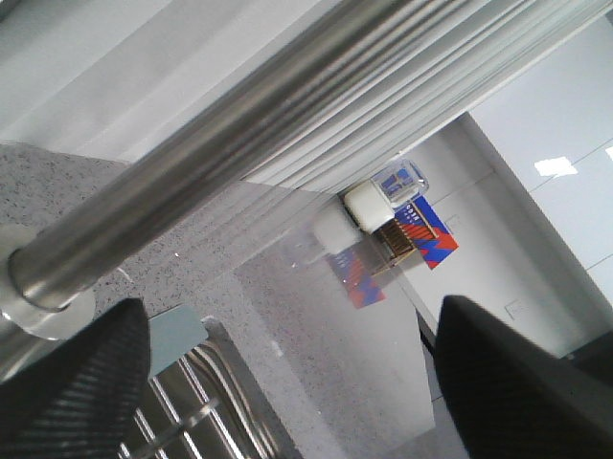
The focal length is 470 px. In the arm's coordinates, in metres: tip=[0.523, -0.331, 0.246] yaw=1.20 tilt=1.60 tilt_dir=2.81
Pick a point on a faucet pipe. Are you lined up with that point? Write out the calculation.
Faucet pipe: pixel (239, 134)
Where the gripper would land if lowered straight down: below the image
Offset right in the image ≈ -0.047 m
Offset up in the image ≈ 0.026 m
Image right, in the arm's axes = (cos(yaw), sin(yaw)) = (cos(1.20), sin(1.20)) = (0.362, 0.932)
Image up, in the arm's axes = (-sin(yaw), cos(yaw)) = (-0.932, 0.362)
Move = offset right * image right + offset up * image up = -0.047 * (0.362, 0.932) + 0.026 * (-0.932, 0.362) = (-0.041, -0.034) m
Target = tip + move = (0.523, -0.331) + (-0.041, -0.034) = (0.482, -0.365) m
Distance to move = sqrt((-0.041)^2 + (-0.034)^2) = 0.053 m
Lined up (within 0.02 m)? 0.053 >= 0.02, so no
